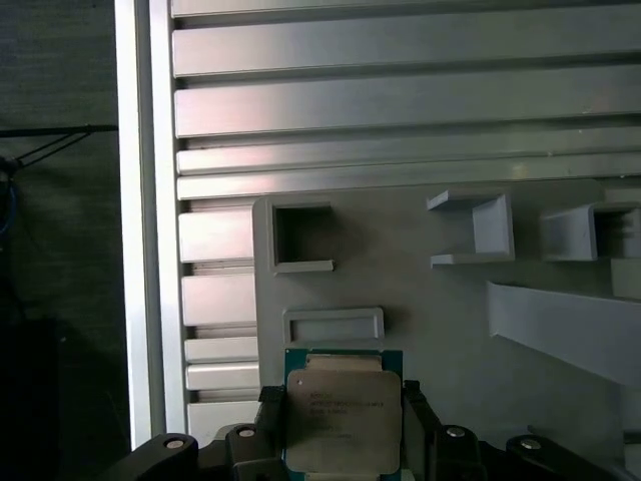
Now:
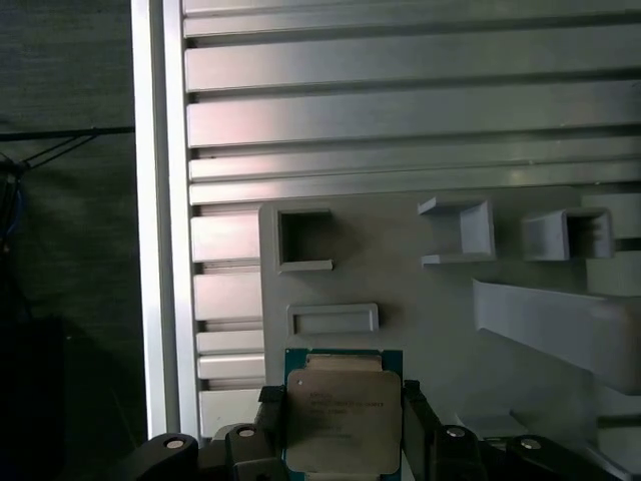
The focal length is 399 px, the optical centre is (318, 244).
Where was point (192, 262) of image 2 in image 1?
[180, 262]
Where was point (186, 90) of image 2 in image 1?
[174, 75]
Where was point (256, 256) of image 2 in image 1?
[250, 255]
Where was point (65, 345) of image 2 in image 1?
[60, 347]
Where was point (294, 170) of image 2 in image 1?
[292, 162]
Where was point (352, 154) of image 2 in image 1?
[354, 145]
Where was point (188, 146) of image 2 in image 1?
[176, 136]
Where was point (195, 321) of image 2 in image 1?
[184, 326]
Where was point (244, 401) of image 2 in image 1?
[235, 413]
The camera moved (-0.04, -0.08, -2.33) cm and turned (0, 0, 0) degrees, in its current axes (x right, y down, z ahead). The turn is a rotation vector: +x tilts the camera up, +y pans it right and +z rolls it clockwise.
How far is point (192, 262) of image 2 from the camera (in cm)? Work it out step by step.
Match in image 1: (180, 262)
Lens distortion: small
Without the rotation = (180, 262) rotated by (0, 0, 0) degrees = (180, 262)
Shift in x = 180 - 192 = -12 px
Pixels from centre = 180 - 318 = -138 px
Depth = (focal length · move right - pixels from centre · move ahead) / shift = (399 · (-0.04) - (-138) · (-2.33)) / (-12) = (-15.96 - 321.54) / (-12) = -337.5 / (-12) = 28.1 cm
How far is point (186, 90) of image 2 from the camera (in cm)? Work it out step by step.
Match in image 1: (174, 75)
Lens distortion: small
Without the rotation = (174, 75) rotated by (0, 0, 0) degrees = (174, 75)
Shift in y = 75 - 90 = -15 px
Pixels from centre = 75 - 244 = -169 px
Depth = (focal length · move down - pixels from centre · move ahead) / shift = (399 · (-0.08) - (-169) · (-2.33)) / (-15) = (-31.92 - 393.77) / (-15) = -425.69 / (-15) = 28.4 cm
